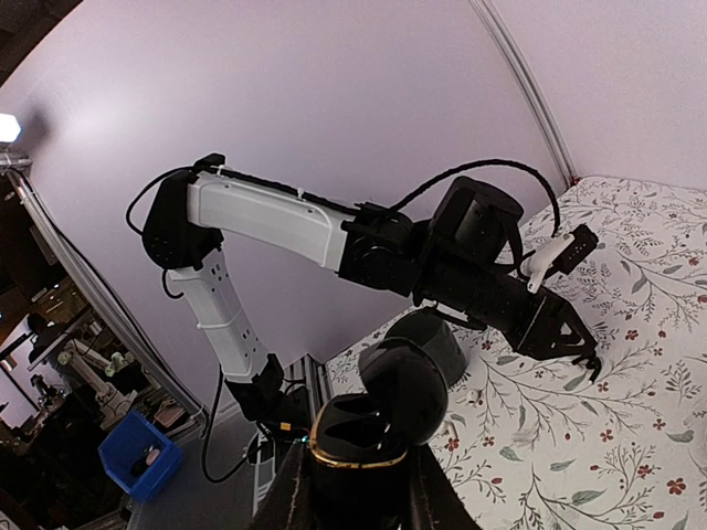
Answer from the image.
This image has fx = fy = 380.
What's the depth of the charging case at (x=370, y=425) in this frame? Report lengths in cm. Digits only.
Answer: 7.8
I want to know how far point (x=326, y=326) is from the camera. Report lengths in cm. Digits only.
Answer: 79.3
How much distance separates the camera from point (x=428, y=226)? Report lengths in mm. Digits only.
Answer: 372
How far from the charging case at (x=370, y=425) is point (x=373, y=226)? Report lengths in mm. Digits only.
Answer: 283
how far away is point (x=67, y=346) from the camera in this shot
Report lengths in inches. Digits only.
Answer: 40.8
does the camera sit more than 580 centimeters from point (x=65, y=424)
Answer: No.
